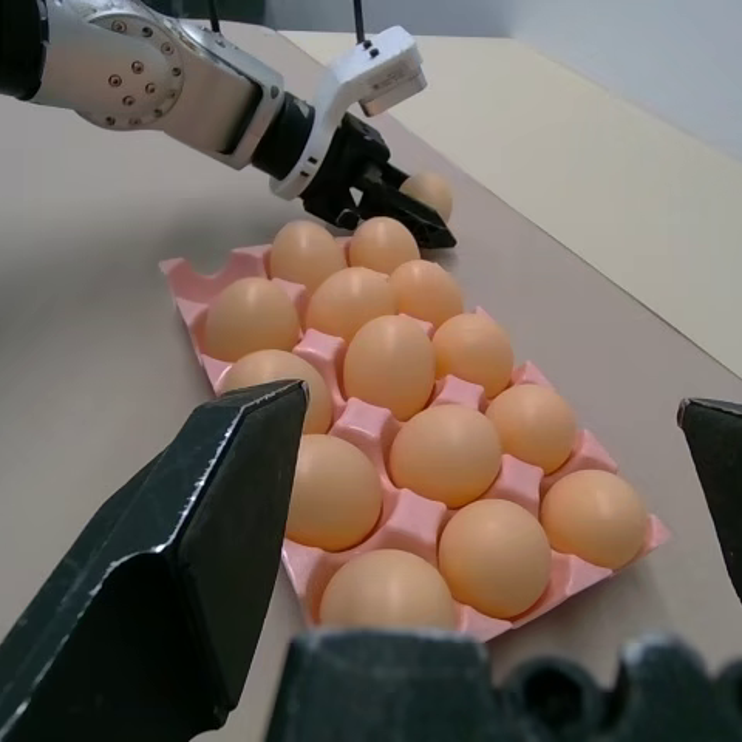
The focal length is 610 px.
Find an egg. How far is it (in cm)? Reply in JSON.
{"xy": [493, 549], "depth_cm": 20.1}
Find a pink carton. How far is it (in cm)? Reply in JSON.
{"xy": [410, 521], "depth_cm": 21.4}
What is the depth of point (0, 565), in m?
0.205
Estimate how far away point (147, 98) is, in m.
0.293
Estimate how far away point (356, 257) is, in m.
0.338
